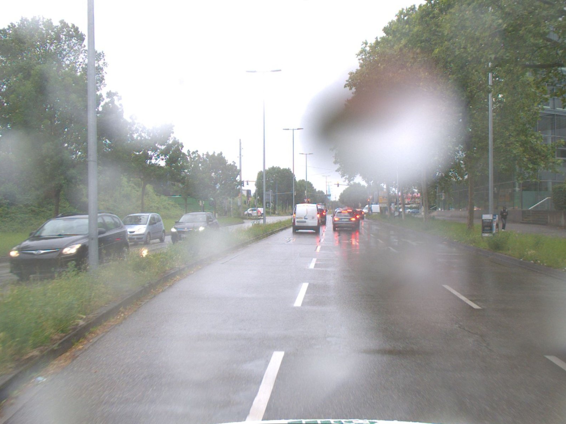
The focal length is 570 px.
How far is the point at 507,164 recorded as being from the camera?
27.0 m

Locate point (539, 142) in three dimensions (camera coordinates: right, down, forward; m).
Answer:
(12.37, -3.17, 27.11)

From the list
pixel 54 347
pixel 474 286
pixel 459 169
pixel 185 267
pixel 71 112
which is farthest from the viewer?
pixel 459 169

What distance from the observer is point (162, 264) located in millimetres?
12239

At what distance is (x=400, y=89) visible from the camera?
95.1 feet

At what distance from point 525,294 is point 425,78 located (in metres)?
9.79

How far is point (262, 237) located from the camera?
28779 millimetres

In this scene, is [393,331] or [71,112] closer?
[393,331]

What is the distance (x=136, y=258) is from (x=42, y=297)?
607cm

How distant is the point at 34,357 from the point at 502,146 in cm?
2577

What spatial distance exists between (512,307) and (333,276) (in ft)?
15.9

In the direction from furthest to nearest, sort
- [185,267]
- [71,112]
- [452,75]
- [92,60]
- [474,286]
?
1. [71,112]
2. [452,75]
3. [185,267]
4. [474,286]
5. [92,60]

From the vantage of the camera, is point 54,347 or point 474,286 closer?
point 54,347

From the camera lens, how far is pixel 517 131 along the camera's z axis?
1055 inches

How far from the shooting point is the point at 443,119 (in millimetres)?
27751

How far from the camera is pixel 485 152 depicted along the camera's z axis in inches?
1115

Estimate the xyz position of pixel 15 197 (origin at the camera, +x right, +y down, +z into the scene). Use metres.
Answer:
(-18.17, -0.92, 39.53)

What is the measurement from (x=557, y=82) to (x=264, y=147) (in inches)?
881

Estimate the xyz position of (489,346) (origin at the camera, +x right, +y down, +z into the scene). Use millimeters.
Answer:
(2393, 1485, 6567)

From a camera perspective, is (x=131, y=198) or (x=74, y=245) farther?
(x=131, y=198)

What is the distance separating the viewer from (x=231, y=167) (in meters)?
77.0

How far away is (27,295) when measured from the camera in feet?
21.6

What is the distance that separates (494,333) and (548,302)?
123 inches
